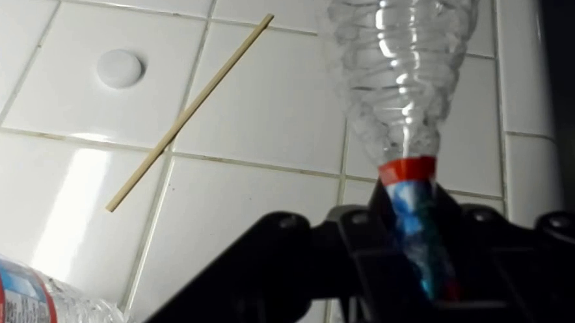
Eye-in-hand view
[INFO] farther from lens, the spot at (x=218, y=208) or the white disc located at (x=120, y=70): white disc located at (x=120, y=70)
[INFO] the thin wooden stick located at (x=190, y=112) distance from lens (cm): 33
[INFO] camera range to the white tiled counter located at (x=255, y=116) (cm): 33
[INFO] the spot at (x=40, y=8) distance from lens (cm): 38
[INFO] the spot at (x=326, y=91) camera depth (cm): 34
